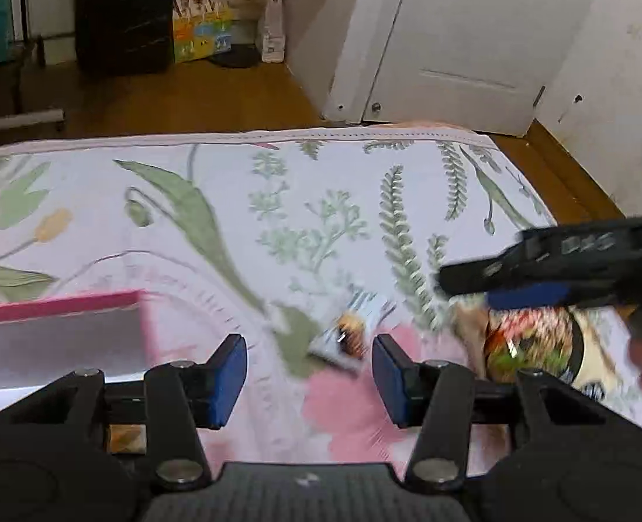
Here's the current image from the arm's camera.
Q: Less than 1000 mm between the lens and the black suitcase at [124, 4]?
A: no
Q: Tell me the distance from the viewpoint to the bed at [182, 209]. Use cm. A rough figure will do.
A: Looks like 44 cm.
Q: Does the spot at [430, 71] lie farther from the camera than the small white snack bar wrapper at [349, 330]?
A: yes
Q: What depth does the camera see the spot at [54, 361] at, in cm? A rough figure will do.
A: 26 cm from the camera.
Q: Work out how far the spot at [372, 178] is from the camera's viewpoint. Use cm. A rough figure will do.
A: I'd say 54 cm.
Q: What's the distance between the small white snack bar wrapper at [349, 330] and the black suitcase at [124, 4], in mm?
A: Straight line: 1430 mm.
